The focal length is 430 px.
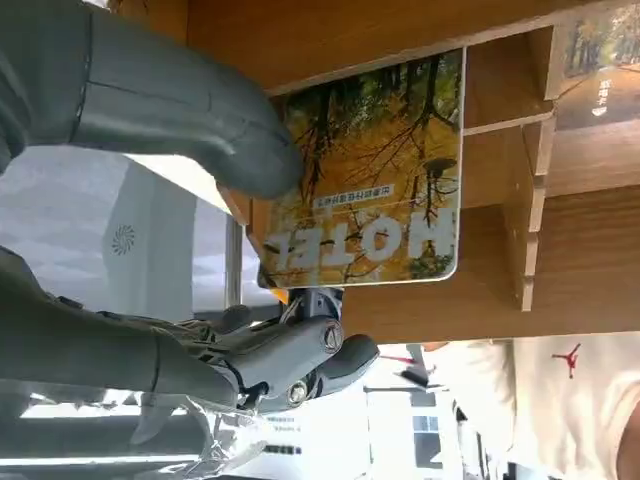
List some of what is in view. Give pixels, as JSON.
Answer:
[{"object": "card", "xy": [367, 175]}]

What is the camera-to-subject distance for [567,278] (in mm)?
213

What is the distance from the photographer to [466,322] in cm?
22.5

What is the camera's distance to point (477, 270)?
0.232 metres

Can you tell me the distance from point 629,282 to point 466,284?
0.069 meters

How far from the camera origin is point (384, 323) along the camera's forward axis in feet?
0.795

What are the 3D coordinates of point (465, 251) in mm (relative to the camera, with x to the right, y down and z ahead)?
(78, 6, 239)

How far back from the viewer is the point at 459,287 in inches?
9.17

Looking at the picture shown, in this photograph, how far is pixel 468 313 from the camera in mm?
226

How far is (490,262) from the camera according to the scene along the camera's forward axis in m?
0.231

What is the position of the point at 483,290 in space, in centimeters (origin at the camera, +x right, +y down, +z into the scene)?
(8.3, 2.6, 22.7)

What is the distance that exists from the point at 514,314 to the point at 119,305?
4.138 ft

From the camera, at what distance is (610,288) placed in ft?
0.670

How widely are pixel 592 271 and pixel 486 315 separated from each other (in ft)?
0.167
